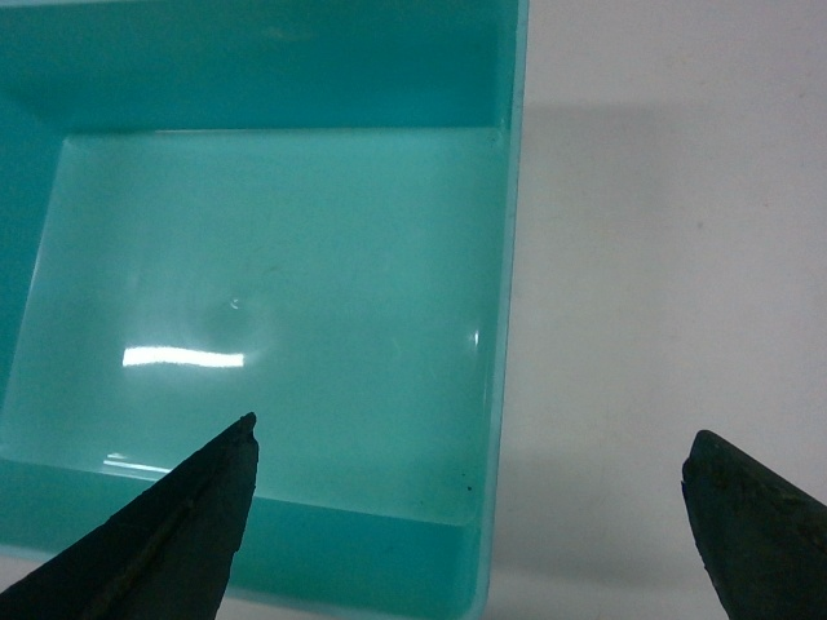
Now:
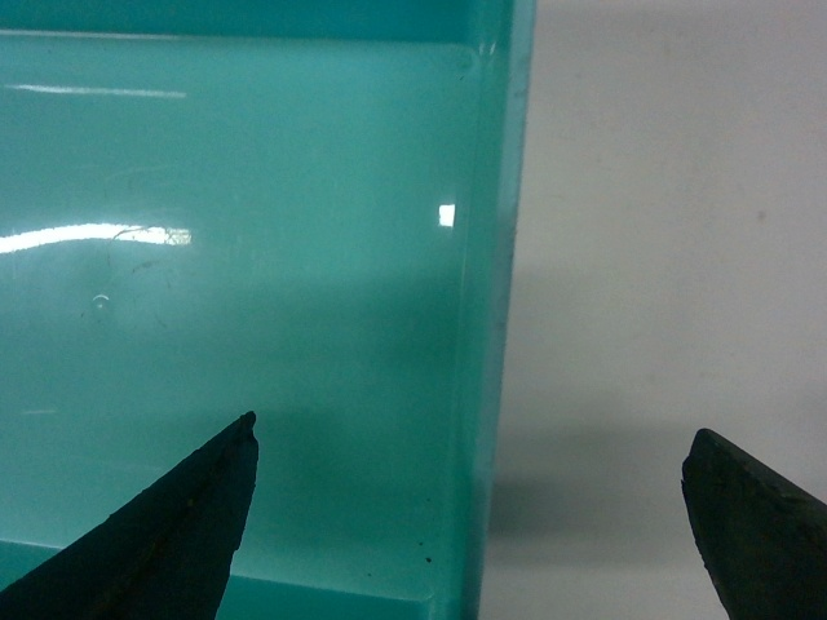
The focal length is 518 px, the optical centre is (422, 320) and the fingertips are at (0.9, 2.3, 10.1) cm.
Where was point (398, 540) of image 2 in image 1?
[445, 473]
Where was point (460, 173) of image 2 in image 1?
[487, 213]
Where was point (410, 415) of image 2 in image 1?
[453, 376]
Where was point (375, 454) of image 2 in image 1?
[428, 406]
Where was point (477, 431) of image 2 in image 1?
[492, 389]
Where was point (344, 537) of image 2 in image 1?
[402, 473]
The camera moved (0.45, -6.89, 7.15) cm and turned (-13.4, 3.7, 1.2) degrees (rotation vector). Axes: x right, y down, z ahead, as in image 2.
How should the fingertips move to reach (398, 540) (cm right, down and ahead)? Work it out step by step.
Match in image 1: (445, 473)
Lens distortion: small
Without the rotation = (445, 473) rotated by (13.4, -3.7, -1.2) degrees = (413, 347)
Parallax in y = 347 - 540 = -193 px
Pixels from centre = 347 - 320 = 27 px
Depth = (focal length * move down - pixels from centre * move ahead) / parallax = (518 * (-6.89) - 27 * 7.15) / (-193) = (-3569.02 - 193.05) / (-193) = -3762.07 / (-193) = 19.5 cm
Right of the camera = (x - centre x) * depth / focal length = (398 - 422) * 19.5 / 518 = -0.9 cm
Down from the camera = (y - centre y) * depth / focal length = (540 - 320) * 19.5 / 518 = 8.3 cm
From the fingertips = (right, down, depth) - fingertips = (-0.9, 8.3, 19.5) - (0.9, 2.3, 10.1) = (-1.8, 6.0, 9.4) cm
Is that point where the fingertips would close? no
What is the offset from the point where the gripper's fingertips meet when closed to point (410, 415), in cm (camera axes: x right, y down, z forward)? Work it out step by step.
Match in image 1: (453, 376)
Lens distortion: small
Without the rotation = (453, 376) rotated by (13.4, -3.7, -1.2) degrees = (419, 254)
Parallax in y = 254 - 415 = -161 px
Pixels from centre = 254 - 320 = -66 px
Depth = (focal length * move down - pixels from centre * move ahead) / parallax = (518 * (-6.89) - (-66) * 7.15) / (-161) = (-3569.02 - (-471.9)) / (-161) = -3097.12 / (-161) = 19.2 cm
Right of the camera = (x - centre x) * depth / focal length = (410 - 422) * 19.2 / 518 = -0.4 cm
Down from the camera = (y - centre y) * depth / focal length = (415 - 320) * 19.2 / 518 = 3.5 cm
From the fingertips = (right, down, depth) - fingertips = (-0.4, 3.5, 19.2) - (0.9, 2.3, 10.1) = (-1.3, 1.2, 9.1) cm
Is that point where the fingertips would close? no
